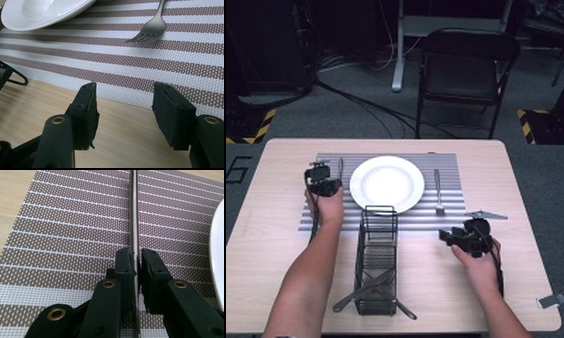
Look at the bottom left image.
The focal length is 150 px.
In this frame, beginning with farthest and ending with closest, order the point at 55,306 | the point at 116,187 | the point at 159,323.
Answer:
the point at 116,187, the point at 159,323, the point at 55,306

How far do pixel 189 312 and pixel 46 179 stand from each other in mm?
146

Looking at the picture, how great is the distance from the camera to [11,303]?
0.092 meters

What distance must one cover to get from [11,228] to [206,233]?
169 mm

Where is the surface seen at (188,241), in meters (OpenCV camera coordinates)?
(0.071, -0.011, 0.136)

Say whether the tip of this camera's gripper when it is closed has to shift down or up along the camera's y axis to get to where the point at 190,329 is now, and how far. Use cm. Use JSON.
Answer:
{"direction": "down", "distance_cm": 1.8}

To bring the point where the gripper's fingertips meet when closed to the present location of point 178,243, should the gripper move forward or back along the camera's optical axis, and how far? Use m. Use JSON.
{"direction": "forward", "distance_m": 0.021}

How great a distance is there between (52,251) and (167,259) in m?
0.089

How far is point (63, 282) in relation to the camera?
0.101 m

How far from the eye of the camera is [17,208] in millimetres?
118

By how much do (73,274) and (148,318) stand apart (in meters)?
0.057

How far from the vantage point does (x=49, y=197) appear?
0.417ft

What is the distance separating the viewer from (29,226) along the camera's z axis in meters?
0.113

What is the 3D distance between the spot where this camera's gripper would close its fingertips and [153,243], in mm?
28

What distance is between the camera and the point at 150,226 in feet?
0.441

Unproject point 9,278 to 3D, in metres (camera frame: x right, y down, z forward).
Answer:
(-0.063, 0.015, 0.097)

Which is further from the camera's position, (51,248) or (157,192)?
(157,192)

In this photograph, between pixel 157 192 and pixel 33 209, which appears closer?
pixel 33 209

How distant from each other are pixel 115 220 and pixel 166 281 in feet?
0.247

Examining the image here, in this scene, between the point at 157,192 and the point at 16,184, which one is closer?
the point at 16,184

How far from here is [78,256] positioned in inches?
4.36

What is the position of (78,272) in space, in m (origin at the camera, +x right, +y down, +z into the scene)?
(-0.023, 0.013, 0.106)

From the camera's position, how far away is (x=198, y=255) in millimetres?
131

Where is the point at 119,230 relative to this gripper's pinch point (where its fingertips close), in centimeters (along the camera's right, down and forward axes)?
(-1.2, -2.6, 1.5)

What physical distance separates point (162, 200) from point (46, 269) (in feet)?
0.411

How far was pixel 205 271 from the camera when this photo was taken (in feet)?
0.410

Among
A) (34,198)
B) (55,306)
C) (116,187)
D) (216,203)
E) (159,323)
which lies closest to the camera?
(55,306)
